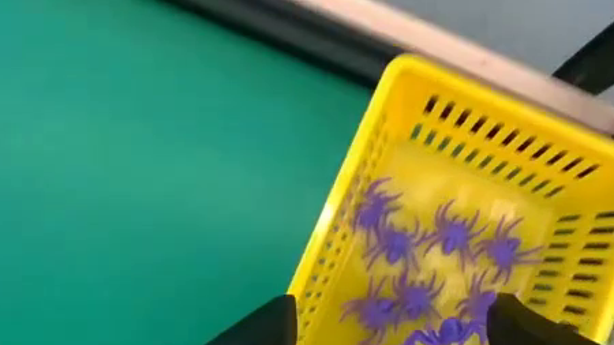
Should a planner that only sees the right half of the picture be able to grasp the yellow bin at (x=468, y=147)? yes
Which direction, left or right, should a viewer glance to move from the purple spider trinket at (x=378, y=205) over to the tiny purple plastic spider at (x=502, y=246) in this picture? right
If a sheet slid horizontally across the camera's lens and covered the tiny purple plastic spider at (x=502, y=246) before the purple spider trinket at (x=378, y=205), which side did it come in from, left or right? right
